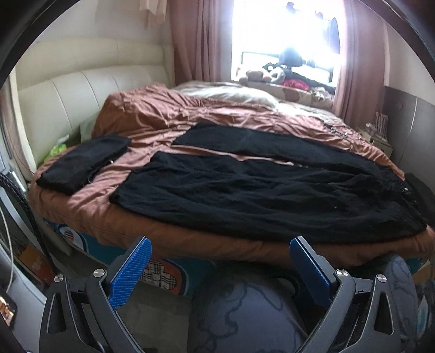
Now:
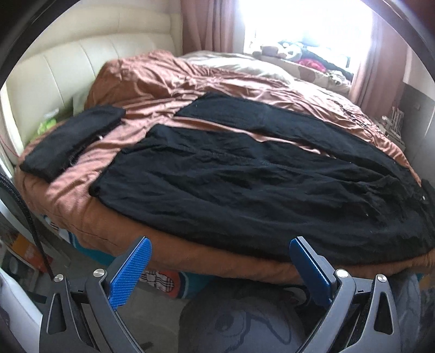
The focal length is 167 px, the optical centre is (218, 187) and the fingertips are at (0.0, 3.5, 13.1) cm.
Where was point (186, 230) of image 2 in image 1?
[184, 220]
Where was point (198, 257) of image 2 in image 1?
[193, 238]
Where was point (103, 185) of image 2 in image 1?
[121, 195]
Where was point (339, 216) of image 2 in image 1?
[305, 208]
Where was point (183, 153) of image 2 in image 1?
[180, 173]
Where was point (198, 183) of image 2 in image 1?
[192, 192]
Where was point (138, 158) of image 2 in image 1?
[146, 177]
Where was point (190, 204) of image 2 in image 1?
[187, 205]
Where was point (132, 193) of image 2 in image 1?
[143, 200]
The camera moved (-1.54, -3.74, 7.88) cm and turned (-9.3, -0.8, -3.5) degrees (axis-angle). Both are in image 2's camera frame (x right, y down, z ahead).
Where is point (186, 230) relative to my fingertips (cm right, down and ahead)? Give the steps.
Match in image 1: (184, 220)
Lens distortion: small
With the camera's turn undone = (184, 220) rotated by (9.3, 0.8, 3.5) degrees = (186, 190)
Shift in y = 190 - 230 = -40 px
Pixels from centre = 190 - 187 = 3 px
Depth = (focal length · move down - pixels from centre · move ahead) / shift = (167 · (-3.74) - 3 · 7.88) / (-40) = (-624.58 - 23.64) / (-40) = -648.22 / (-40) = 16.2 cm
Right of the camera ≈ -3.2 cm
Down from the camera ≈ 4.3 cm
From the fingertips = (right, down, depth) - fingertips = (-3.2, 4.3, 16.2) - (0.0, 3.5, 13.1) = (-3.2, 0.8, 3.1) cm
If I closed now, would that point be between the fingertips? no
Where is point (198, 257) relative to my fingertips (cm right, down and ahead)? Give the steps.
Match in image 1: (193, 238)
Lens distortion: small
With the camera's turn undone = (193, 238) rotated by (9.3, 0.8, 3.5) degrees = (194, 208)
Shift in y = 208 - 257 = -49 px
Pixels from centre = 208 - 187 = 21 px
Depth = (focal length · move down - pixels from centre · move ahead) / shift = (167 · (-3.74) - 21 · 7.88) / (-49) = (-624.58 - 165.48) / (-49) = -790.06 / (-49) = 16.1 cm
Right of the camera ≈ -2.2 cm
Down from the camera ≈ 7.2 cm
From the fingertips = (right, down, depth) - fingertips = (-2.2, 7.2, 16.1) - (0.0, 3.5, 13.1) = (-2.2, 3.7, 3.0) cm
If I closed now, would that point be between the fingertips? no
